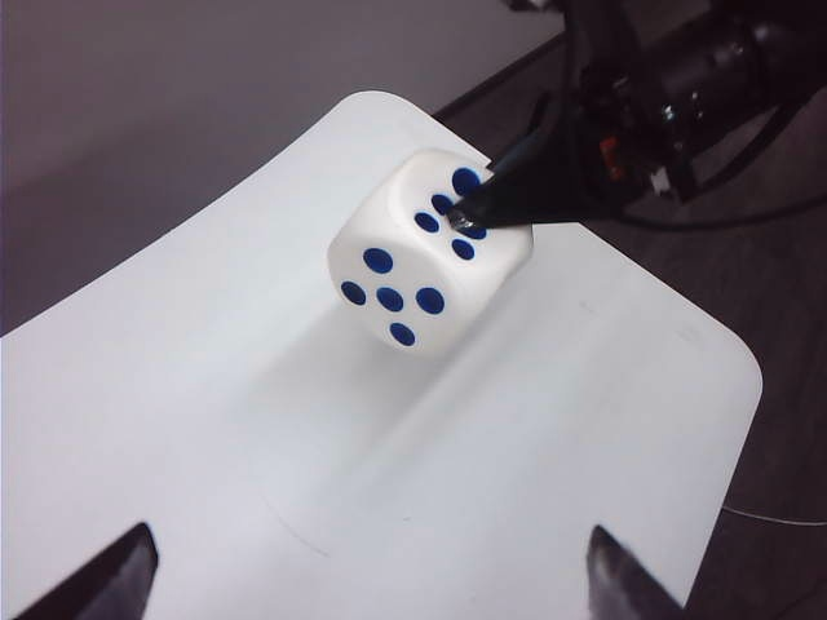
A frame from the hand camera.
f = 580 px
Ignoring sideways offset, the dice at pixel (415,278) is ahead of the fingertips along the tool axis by 7.1 in.
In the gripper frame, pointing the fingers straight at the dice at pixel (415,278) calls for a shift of 0.1 in to the right and 1.5 in down.
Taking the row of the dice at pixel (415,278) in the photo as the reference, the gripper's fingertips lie below it.
